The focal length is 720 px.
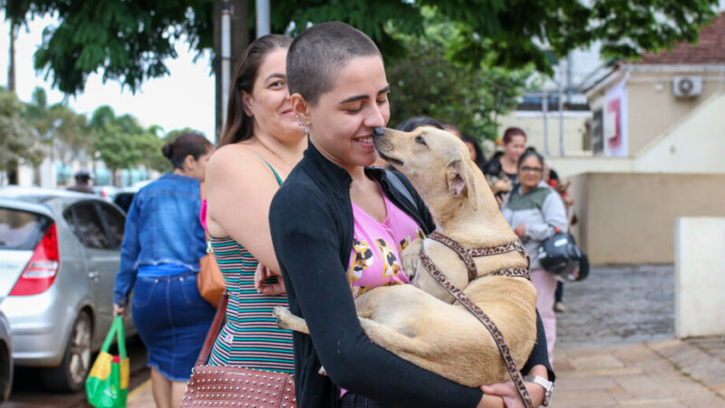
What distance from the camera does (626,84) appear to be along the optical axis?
24609 mm

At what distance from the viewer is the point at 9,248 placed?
6.40 meters

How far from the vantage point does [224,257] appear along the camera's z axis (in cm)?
245

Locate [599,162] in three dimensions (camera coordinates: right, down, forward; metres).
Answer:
(7.75, -1.35, 23.41)

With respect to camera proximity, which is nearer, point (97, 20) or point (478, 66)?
point (97, 20)

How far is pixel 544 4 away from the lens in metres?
10.3

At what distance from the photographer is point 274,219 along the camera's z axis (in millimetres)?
1700

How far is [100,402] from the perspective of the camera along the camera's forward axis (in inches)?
191

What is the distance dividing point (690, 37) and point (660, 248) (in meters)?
5.32

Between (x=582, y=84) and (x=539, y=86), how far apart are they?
431 cm

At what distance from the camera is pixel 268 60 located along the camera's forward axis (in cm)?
260

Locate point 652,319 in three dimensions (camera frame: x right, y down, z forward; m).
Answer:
(3.78, 1.50, 9.31)

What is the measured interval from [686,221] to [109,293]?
6.12m

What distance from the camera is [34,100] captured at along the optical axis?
75.7 m

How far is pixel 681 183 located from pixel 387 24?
10.1m

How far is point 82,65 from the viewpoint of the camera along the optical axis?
7.70 metres

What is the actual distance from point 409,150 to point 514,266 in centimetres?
55

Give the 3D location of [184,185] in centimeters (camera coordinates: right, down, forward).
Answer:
(-126, -13, 505)

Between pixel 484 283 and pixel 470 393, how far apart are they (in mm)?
407

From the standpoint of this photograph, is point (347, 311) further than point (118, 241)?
No

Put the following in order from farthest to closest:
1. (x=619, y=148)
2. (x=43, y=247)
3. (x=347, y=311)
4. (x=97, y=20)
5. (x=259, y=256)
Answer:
(x=619, y=148) > (x=97, y=20) > (x=43, y=247) > (x=259, y=256) > (x=347, y=311)

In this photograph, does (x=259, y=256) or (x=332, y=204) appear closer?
(x=332, y=204)

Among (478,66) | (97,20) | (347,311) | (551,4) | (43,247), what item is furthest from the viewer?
(478,66)
